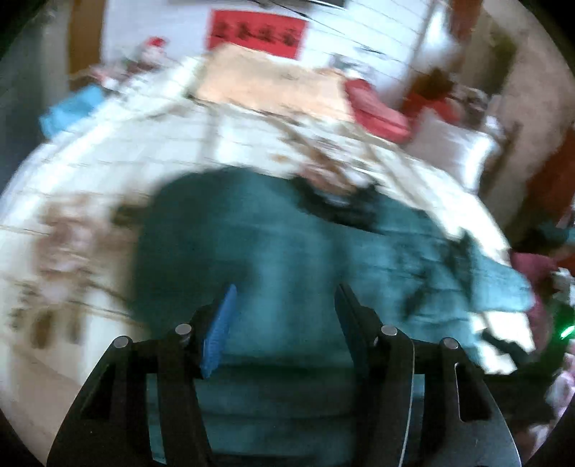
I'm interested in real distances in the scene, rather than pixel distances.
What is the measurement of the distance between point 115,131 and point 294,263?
1.884ft

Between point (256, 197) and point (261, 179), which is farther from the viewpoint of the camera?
point (261, 179)

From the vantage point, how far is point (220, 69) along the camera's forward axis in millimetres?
679

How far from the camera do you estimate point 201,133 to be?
0.450 meters

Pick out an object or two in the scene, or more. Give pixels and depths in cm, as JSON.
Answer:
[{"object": "jacket", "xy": [251, 251], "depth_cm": 24.0}, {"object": "floral sheet", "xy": [107, 151], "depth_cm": 35.4}]

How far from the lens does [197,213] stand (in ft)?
0.799

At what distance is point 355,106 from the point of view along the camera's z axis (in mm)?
823

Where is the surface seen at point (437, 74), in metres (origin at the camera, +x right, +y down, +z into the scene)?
(0.907, -0.951, 0.803)

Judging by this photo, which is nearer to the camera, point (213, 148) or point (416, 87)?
point (213, 148)

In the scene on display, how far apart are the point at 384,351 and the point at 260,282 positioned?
0.537ft

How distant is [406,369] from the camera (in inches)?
2.09

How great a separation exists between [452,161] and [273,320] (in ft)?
3.066

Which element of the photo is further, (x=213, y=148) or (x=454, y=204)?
(x=454, y=204)

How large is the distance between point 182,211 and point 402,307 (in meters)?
0.294

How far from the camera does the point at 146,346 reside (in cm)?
6.8

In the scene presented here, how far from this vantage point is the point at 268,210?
285 millimetres

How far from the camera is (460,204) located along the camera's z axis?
54.5cm

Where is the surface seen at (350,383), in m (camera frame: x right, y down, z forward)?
(0.061, 0.137, 0.166)
